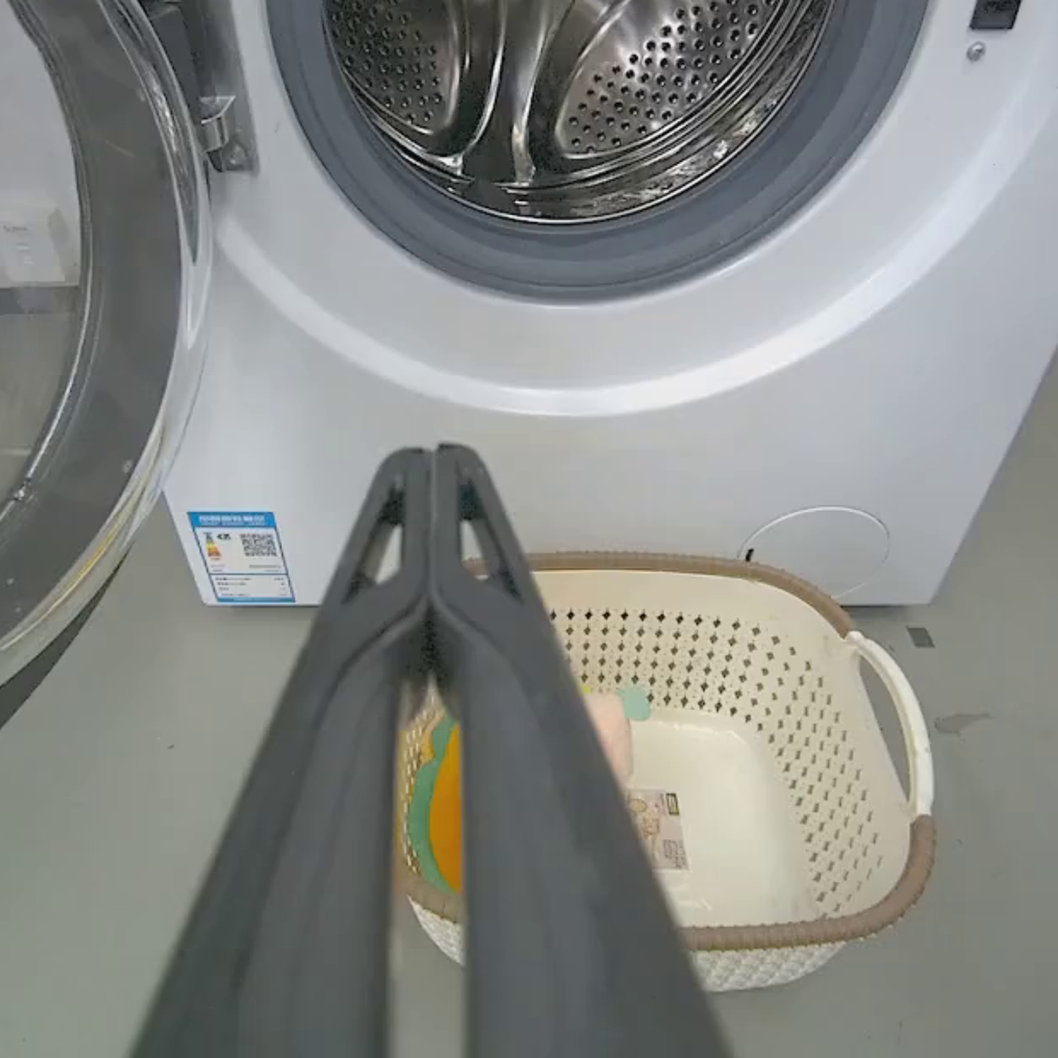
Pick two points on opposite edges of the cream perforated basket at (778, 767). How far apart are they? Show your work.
True size ~ 23.7 cm
Edges: (692, 559), (849, 939)
Apparent size = sqrt((849 - 692)**2 + (939 - 559)**2) = 411 px
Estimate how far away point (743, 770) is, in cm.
59.9
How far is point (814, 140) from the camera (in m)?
0.46
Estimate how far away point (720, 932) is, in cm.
38.3
